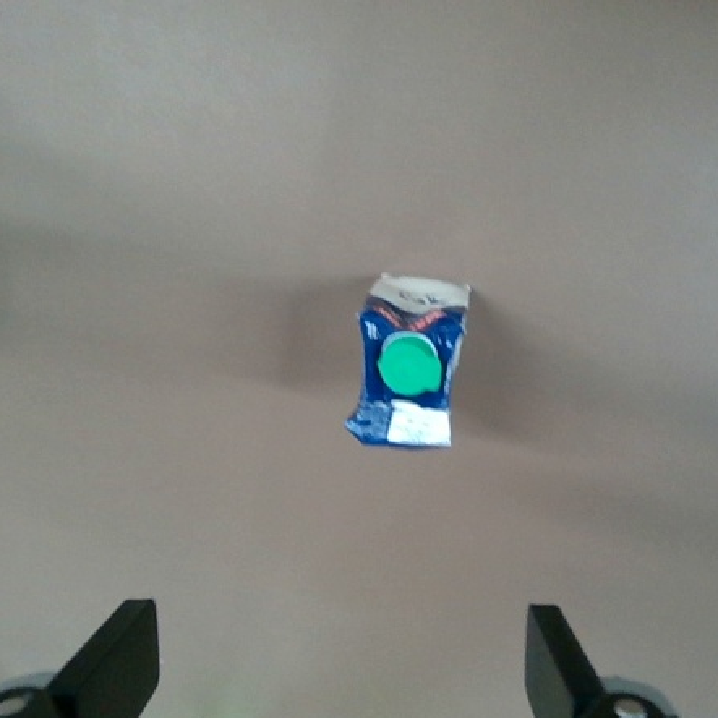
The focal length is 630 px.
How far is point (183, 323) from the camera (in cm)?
56.0
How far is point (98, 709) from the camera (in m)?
0.119
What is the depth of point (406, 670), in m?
0.644
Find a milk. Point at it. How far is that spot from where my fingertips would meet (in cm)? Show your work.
Where the fingertips would meet: pixel (348, 619), depth ≈ 16.4 cm
Milk: pixel (410, 381), depth ≈ 34.2 cm
Ahead = object depth − fingertip depth = 34.2 − 16.4 = 17.8 cm
Right of the fingertips ≈ 2.2 cm
Down from the fingertips ≈ -6.5 cm
Total distance = √(ahead² + right² + down²) = √(17.8² + 2.2² + (-6.5)²) = 19.1 cm
